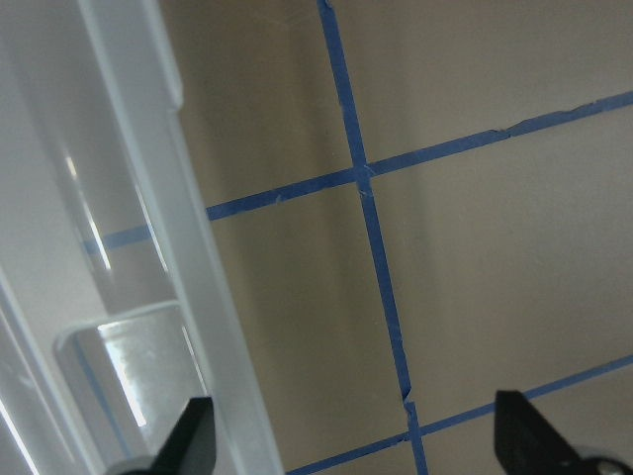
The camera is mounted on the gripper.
How far from the camera would you say the spot at (49, 343) is?
Depth: 32.5 cm.
Tell me how far into the scene the spot at (125, 422) sits, measured from the camera.
Its depth is about 35.3 cm.
Give me the depth of the spot at (435, 46).
Its depth is about 31.3 cm.
At what distance from the camera does the spot at (573, 391) appear?
Maybe 42.6 cm.
Camera-to-spot at (459, 111) range?
It's 32.9 cm away.
From the camera, how far is the spot at (349, 212)?
The camera is 33.6 cm from the spot at (349, 212).
Camera-to-spot at (498, 215) range?
Estimated at 35.8 cm.
